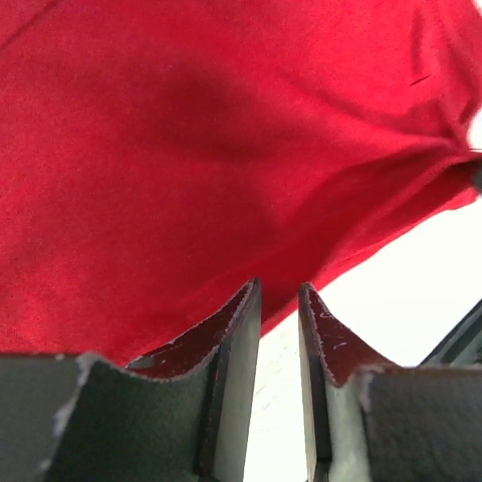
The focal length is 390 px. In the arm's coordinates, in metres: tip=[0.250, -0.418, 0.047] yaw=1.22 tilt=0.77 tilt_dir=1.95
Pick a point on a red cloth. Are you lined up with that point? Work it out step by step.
Red cloth: pixel (174, 151)
Spot straight below the gripper: (242, 262)
Gap right in the image ≈ -0.025 m
Gap up in the image ≈ 0.051 m
Image right, in the arm's axes = (cos(yaw), sin(yaw)) = (cos(1.22), sin(1.22)) = (0.344, 0.939)
Image up, in the arm's axes = (-sin(yaw), cos(yaw)) = (-0.939, 0.344)
Move = gap right · image right + gap up · image up = -0.025 · (0.344, 0.939) + 0.051 · (-0.939, 0.344) = (-0.056, -0.006) m
Target = tip + move = (0.250, -0.418) + (-0.056, -0.006) = (0.194, -0.424) m
Length of the move = √((-0.056)² + (-0.006)²) = 0.056 m
Lined up (within 0.02 m)? 0.056 ≥ 0.02, so no
